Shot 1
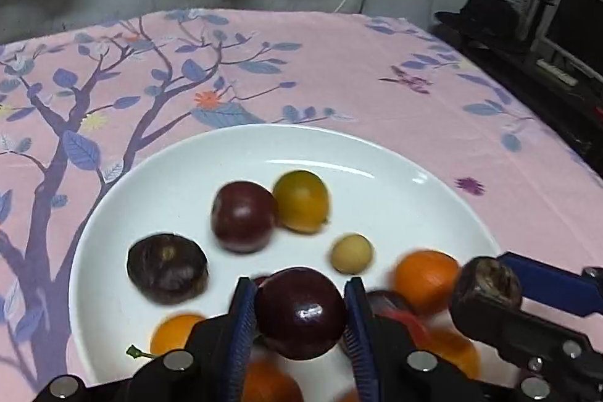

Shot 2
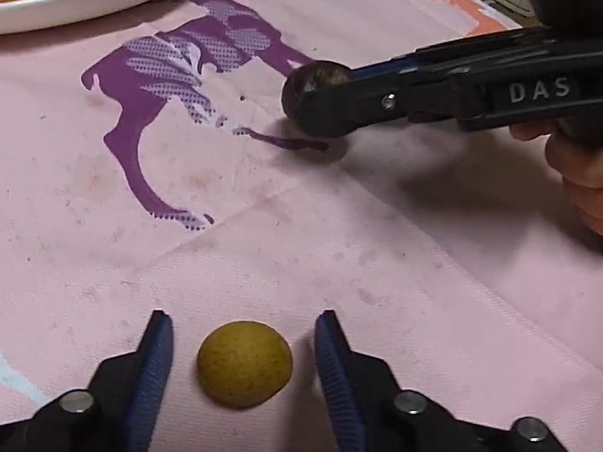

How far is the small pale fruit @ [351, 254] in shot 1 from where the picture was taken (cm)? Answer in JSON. {"value_cm": 22.2}
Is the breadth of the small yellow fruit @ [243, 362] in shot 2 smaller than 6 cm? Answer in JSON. {"value": true}
